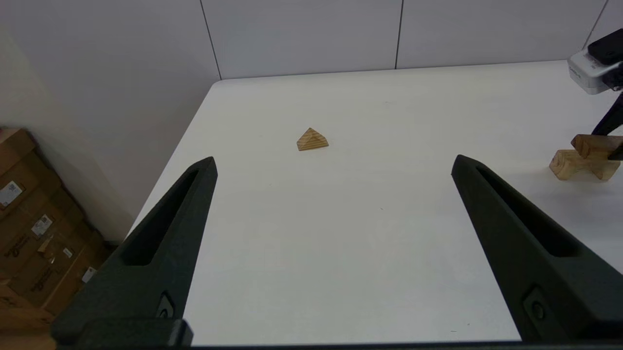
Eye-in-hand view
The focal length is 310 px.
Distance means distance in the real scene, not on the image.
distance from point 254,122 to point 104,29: 400 millimeters
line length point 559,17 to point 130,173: 1131 millimeters
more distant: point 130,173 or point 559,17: Point 130,173
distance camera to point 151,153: 867 millimeters
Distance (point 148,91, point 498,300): 795 millimeters
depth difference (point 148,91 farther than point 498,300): 443 millimeters
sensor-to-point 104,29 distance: 648 millimeters
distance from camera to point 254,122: 565 millimeters
